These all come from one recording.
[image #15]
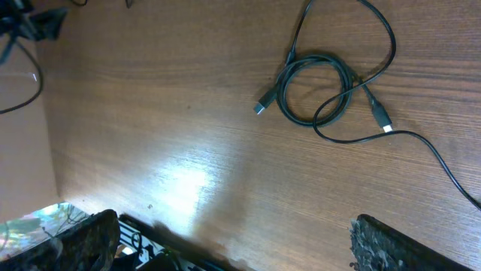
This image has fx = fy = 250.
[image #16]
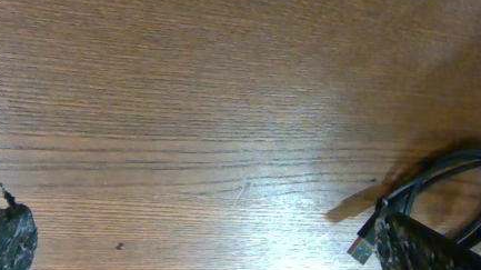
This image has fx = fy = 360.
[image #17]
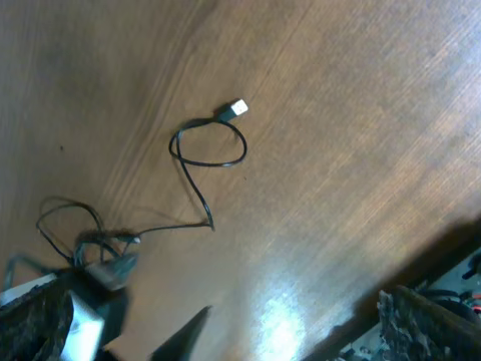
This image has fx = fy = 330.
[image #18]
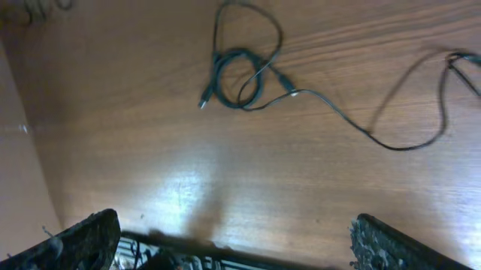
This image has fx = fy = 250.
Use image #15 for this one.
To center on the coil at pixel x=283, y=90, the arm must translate right.
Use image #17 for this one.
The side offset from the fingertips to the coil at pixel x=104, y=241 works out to 183 mm to the left.
